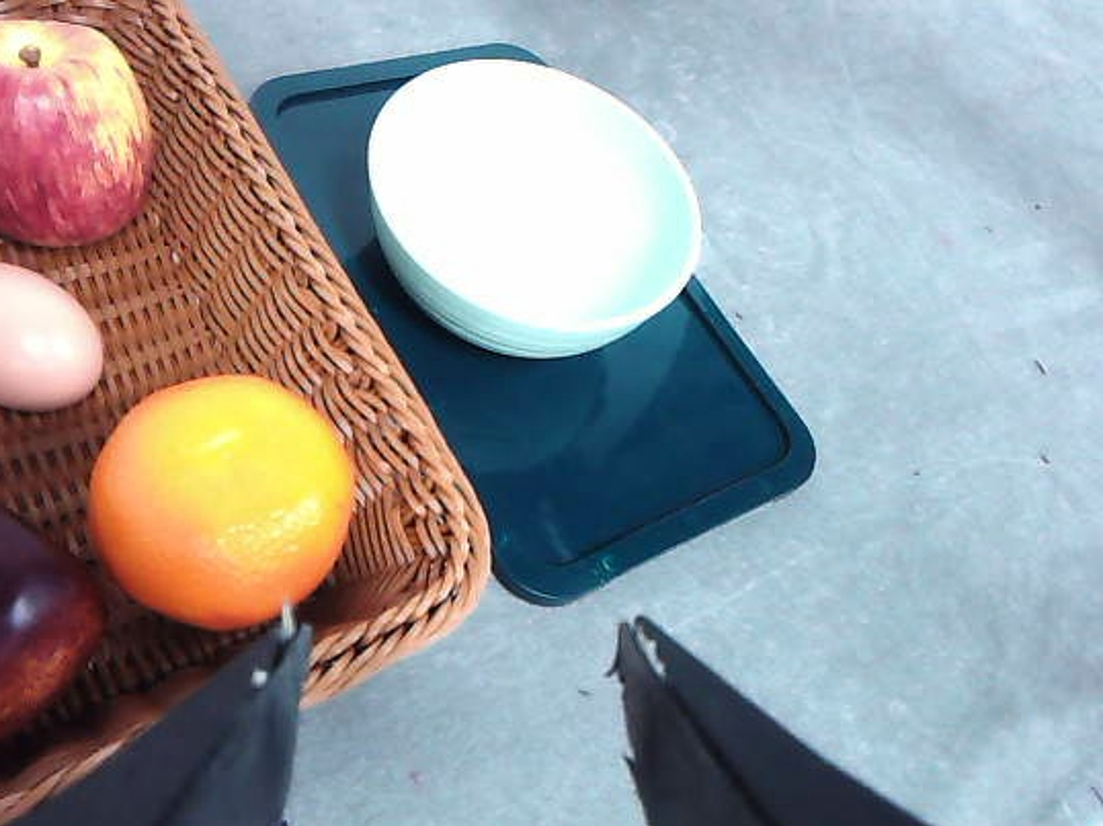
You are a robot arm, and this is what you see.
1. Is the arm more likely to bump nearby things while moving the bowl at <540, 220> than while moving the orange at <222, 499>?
yes
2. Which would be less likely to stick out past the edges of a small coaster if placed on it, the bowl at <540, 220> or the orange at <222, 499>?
the orange
